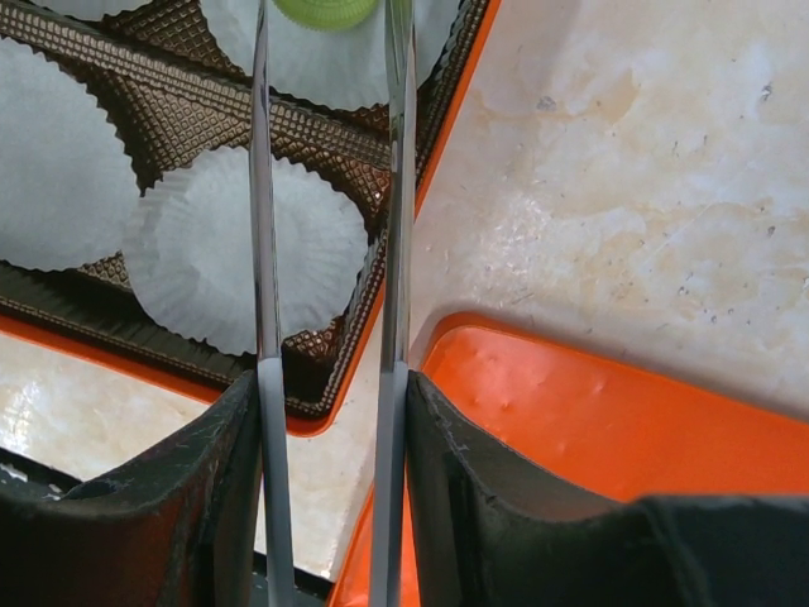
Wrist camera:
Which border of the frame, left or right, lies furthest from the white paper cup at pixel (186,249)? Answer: Right
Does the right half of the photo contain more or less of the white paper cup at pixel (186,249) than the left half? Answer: Less
